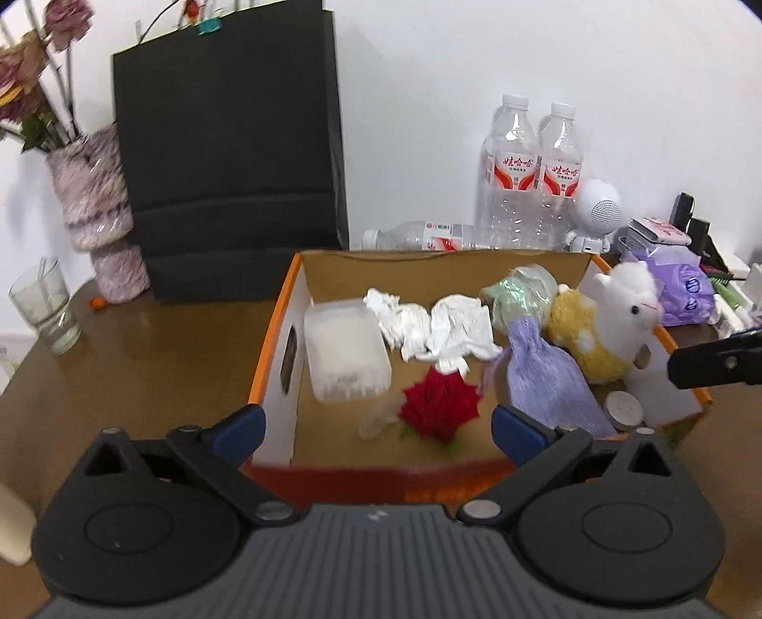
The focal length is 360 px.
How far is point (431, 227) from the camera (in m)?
0.395
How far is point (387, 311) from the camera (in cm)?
30.6
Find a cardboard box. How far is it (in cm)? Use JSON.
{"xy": [281, 304], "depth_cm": 26.6}
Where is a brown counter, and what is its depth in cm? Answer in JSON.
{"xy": [167, 343], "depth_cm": 33.8}
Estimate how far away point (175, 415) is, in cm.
26.5
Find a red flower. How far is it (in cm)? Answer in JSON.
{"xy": [441, 407], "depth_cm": 24.4}
